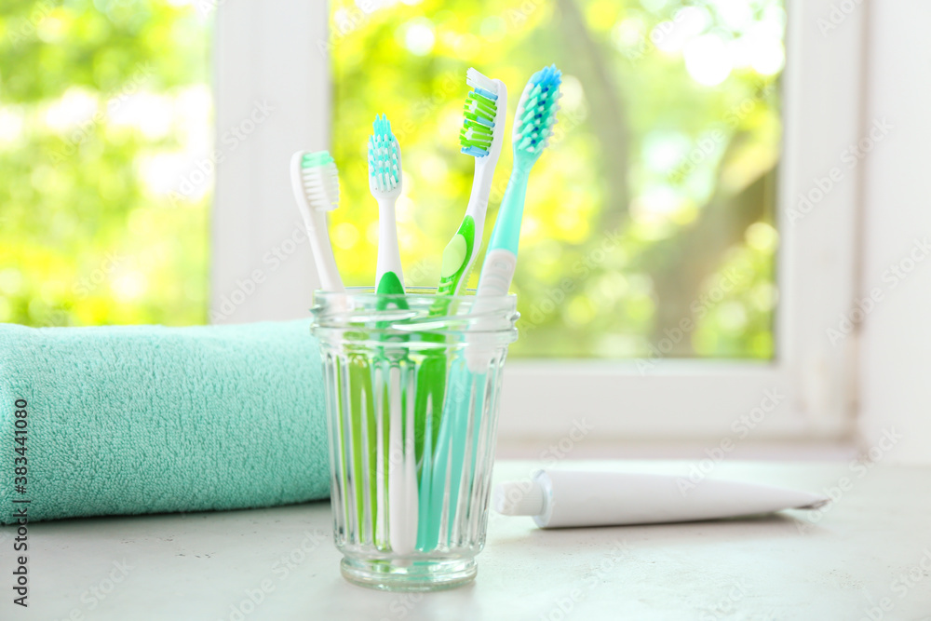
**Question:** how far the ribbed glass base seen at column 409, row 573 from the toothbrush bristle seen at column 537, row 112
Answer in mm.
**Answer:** I'd say 174 mm.

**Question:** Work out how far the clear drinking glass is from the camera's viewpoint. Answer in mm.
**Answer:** It's about 466 mm away.

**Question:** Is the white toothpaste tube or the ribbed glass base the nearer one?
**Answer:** The ribbed glass base is closest.

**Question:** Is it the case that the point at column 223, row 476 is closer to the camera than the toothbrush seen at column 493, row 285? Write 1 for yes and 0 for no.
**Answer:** 0

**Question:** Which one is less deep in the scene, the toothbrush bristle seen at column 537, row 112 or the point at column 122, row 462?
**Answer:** The toothbrush bristle seen at column 537, row 112, I think.

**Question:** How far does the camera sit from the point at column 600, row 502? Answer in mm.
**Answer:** The camera is 564 mm from the point at column 600, row 502.

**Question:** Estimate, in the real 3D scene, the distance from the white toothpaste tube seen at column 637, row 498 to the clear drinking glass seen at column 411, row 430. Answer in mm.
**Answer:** About 146 mm, straight-line.

